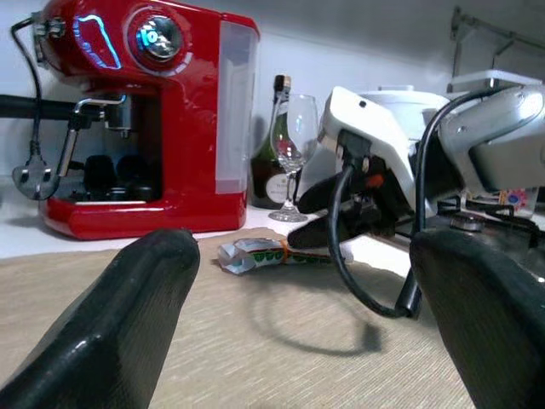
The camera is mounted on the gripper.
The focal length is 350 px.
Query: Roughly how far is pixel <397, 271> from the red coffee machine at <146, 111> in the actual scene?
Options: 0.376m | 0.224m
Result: 0.376m
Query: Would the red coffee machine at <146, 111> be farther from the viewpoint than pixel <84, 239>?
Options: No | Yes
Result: Yes
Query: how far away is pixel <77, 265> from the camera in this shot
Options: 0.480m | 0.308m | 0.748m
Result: 0.308m
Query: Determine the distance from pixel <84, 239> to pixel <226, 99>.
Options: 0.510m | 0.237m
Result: 0.237m
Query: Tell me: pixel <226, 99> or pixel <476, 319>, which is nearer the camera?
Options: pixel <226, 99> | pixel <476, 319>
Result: pixel <476, 319>
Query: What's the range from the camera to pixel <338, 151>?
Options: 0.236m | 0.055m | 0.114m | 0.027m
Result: 0.236m
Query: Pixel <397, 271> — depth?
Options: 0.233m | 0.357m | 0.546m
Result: 0.357m
